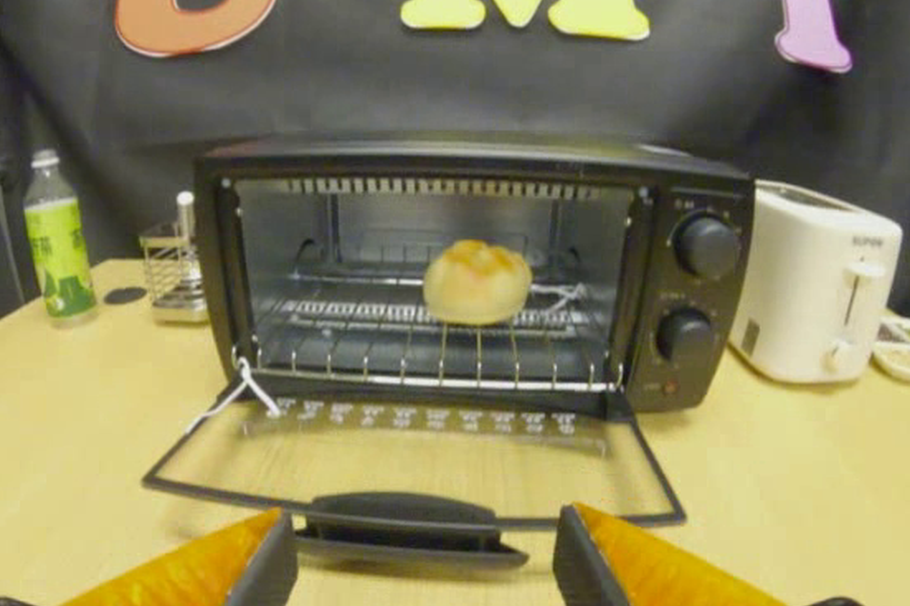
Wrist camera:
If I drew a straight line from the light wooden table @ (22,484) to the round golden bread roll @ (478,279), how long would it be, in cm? approx. 34.1 cm
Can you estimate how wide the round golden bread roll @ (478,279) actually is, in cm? approx. 6.6 cm
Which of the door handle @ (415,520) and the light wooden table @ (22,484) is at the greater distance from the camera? the light wooden table
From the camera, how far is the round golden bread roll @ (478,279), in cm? approx. 32.0 cm
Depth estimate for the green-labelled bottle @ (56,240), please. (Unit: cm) approx. 44.0 cm
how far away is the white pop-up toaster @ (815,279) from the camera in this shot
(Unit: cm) approx. 33.9 cm
